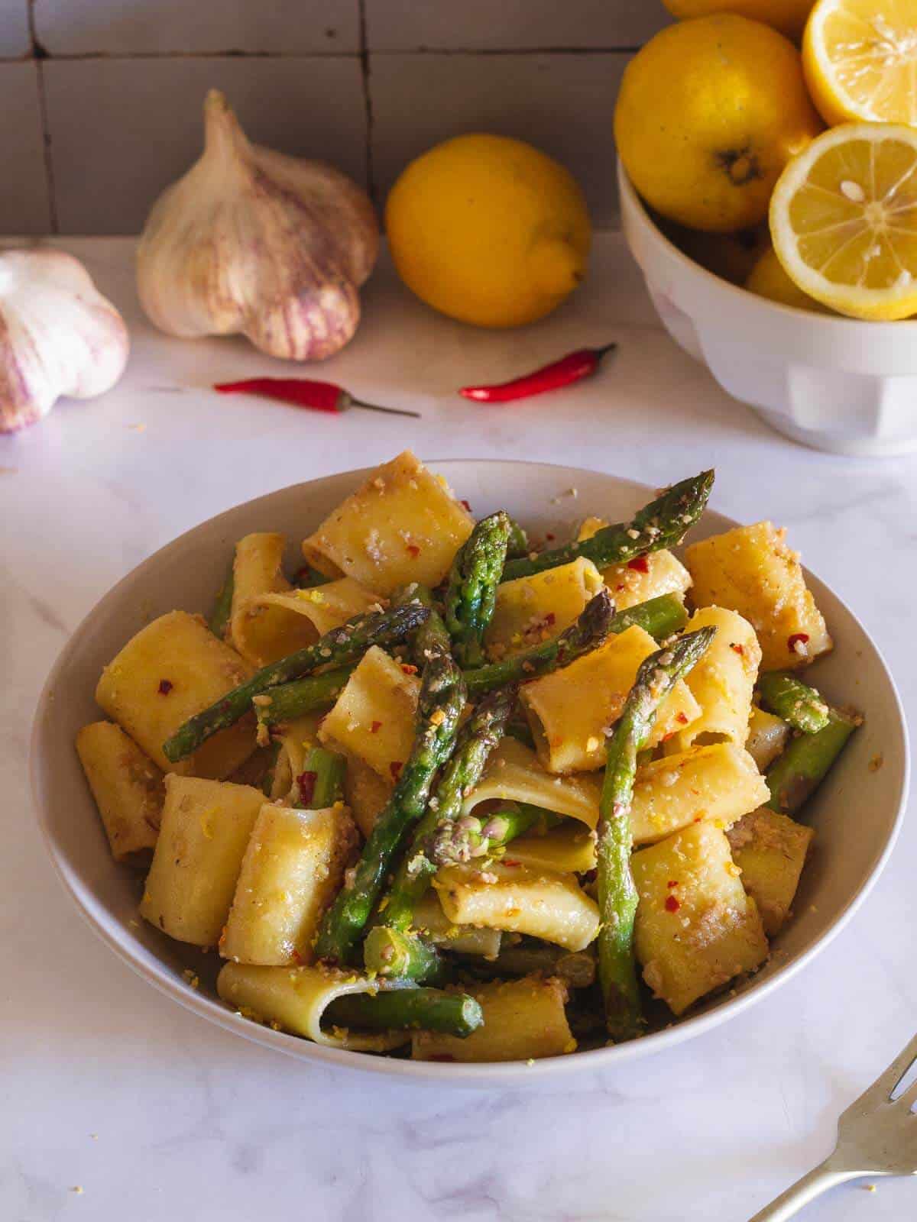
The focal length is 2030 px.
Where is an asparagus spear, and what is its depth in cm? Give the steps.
Pixel: (619, 826)
Opposite edges: (608, 1032), (659, 651)
Size in pixels = sqrt((659 - 608)^2 + (1032 - 651)^2) = 384 px
Real size: about 9.5 cm
Distance from the camera = focal length * real size / size in pixels = 2030 * 9.5 / 384 = 50.2 cm
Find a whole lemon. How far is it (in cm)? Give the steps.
Pixel: (713, 119)
Opposite edges: (684, 224), (743, 18)
Size in pixels = sqrt((743 - 684)^2 + (224 - 18)^2) = 214 px
Real size: about 6.6 cm
Distance from the camera = focal length * real size / size in pixels = 2030 * 6.6 / 214 = 62.6 cm
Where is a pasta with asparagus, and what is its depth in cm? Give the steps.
Pixel: (474, 770)
Opposite edges: (102, 806), (853, 727)
Size in pixels = sqrt((853 - 102)^2 + (806 - 727)^2) = 755 px
Real size: about 19.3 cm
Distance from the camera = focal length * real size / size in pixels = 2030 * 19.3 / 755 = 51.9 cm
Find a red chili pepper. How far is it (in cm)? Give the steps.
Pixel: (305, 395)
Opposite edges: (217, 383), (417, 412)
Size in pixels = sqrt((417 - 217)^2 + (412 - 383)^2) = 202 px
Real size: about 7.0 cm
Distance from the camera = focal length * real size / size in pixels = 2030 * 7.0 / 202 = 70.3 cm
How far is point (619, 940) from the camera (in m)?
0.503
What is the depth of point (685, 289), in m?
0.639
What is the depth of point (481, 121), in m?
0.739
